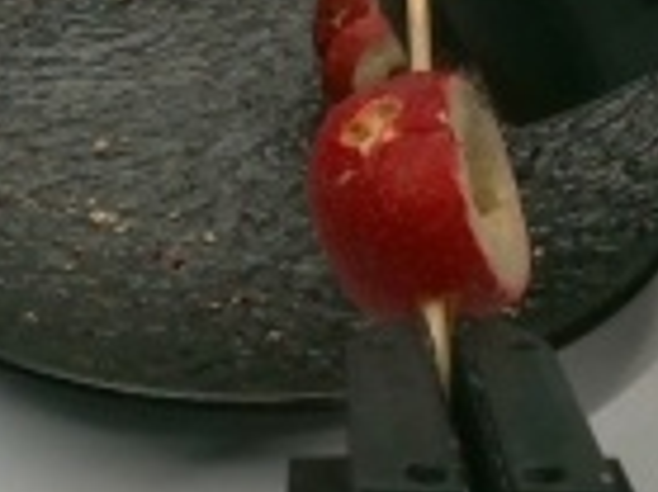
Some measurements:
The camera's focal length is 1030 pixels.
measured distance the surface at (489, 404) to the surface at (63, 470) (inches) ... 4.9
the surface at (196, 158) / the round black textured plate at pixel (49, 134) distance (inches) ... 1.4
nearer item, the surface at (144, 395) vs the round black textured plate at pixel (49, 134) ... surface at (144, 395)
d(the surface at (239, 243), the surface at (253, 78)) (inches) ... 2.8
camera-to-surface at (253, 78) distance (inches) ... 11.3
distance camera to the surface at (26, 96) (inches) ... 10.6
farther from lens, the surface at (239, 243) or the surface at (63, 470) ... surface at (239, 243)
depth reading for the surface at (196, 158) (inches) ... 10.1
